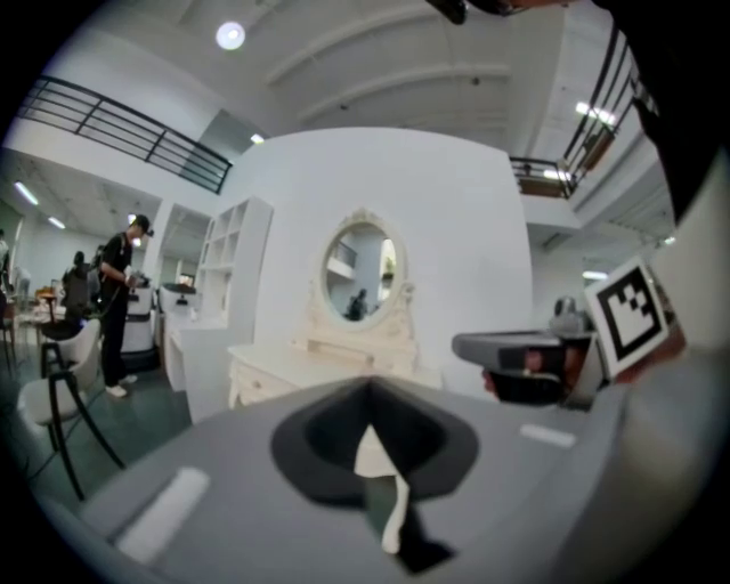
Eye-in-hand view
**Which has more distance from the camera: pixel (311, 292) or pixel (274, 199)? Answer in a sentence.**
The more distant is pixel (274, 199).

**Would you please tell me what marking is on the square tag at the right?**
A black-and-white blocky marker pattern.

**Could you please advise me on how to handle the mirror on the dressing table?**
Hold it gently by its frame and avoid pressing on or knocking the glass.

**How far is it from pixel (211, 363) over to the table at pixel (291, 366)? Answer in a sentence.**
They're about 91.7 cm apart.

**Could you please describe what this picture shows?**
A fisheye view from a gripper shows a bright indoor space with a cream vanity and oval mirror against a white partition, while a person in dark clothes stands among furniture and equipment on the left.

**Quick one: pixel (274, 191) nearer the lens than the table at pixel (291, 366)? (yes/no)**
no

